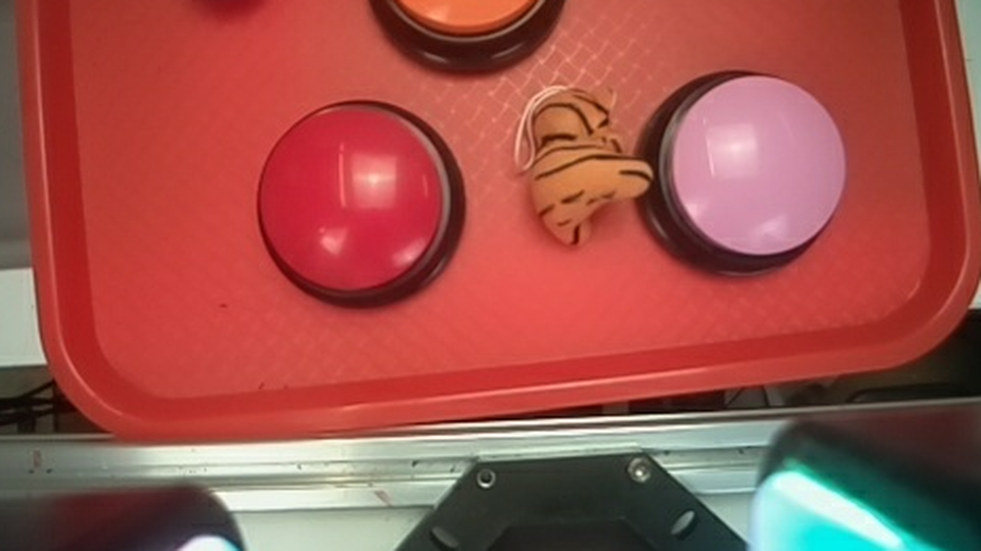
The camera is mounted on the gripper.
**Question:** Is the width of the pink button near <748, 169> over 200 mm?
**Answer:** No.

**Question:** The red tray near <125, 377>: which way does the red button near <354, 198> have to move to get there, right or left?
**Answer:** left

**Question:** From the camera's view, does the pink button near <748, 169> sit to the right or to the left of the red tray near <125, 377>?
**Answer:** right

**Question:** The red tray near <125, 377> stays where it is. Does the tiger plush need to be moved left or right to reach it?
**Answer:** left

**Question:** Considering the gripper fingers open to 140 mm, is the red button near <354, 198> narrow enough to fit between them?
**Answer:** Yes.

**Question:** Compared to the red button near <354, 198>, which way vertically is the red tray near <125, 377> in the image, down or up?
**Answer:** down

**Question:** Image-space vertical direction of the tiger plush relative to the red tray near <125, 377>: up or down?
**Answer:** up

